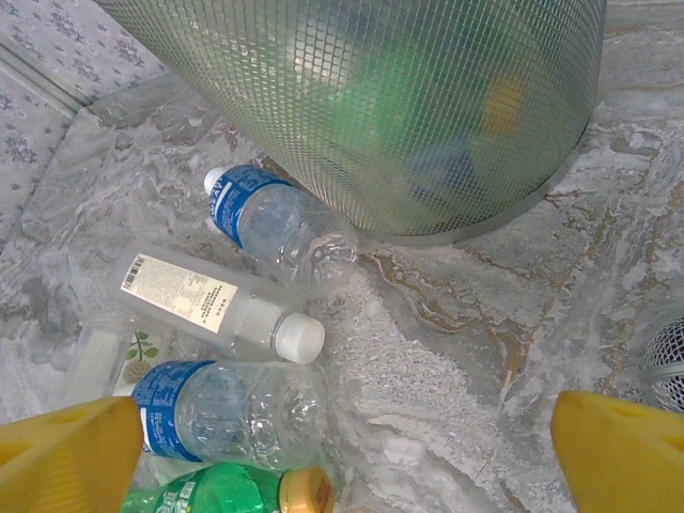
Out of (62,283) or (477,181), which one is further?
(62,283)

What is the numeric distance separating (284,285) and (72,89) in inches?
27.27

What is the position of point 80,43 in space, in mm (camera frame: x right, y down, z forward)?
(-397, -323, 624)

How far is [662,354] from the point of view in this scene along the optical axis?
173 mm

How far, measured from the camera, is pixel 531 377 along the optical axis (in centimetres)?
22.6

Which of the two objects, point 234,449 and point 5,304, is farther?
point 5,304

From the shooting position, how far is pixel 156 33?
0.526 feet

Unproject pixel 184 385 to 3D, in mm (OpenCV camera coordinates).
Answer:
(-99, 80, 259)

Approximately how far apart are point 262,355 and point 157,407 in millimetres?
72

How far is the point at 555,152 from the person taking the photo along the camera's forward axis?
23.7 centimetres

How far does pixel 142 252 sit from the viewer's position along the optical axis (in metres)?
0.344

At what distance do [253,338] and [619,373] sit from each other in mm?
200

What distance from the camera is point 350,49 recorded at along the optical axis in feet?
0.472

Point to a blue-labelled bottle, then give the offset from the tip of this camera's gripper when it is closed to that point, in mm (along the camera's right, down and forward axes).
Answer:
(268, 219), offset (-53, -61, 198)

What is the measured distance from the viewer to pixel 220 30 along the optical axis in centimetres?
14.3

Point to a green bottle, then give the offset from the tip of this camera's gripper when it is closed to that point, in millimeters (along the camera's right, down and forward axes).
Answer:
[215, 495], offset (-72, 97, 136)

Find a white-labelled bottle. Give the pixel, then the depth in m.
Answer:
(208, 305), 0.282 m

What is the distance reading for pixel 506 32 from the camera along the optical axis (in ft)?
0.509

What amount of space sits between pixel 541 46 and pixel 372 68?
0.247ft

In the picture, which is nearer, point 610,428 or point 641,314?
point 610,428
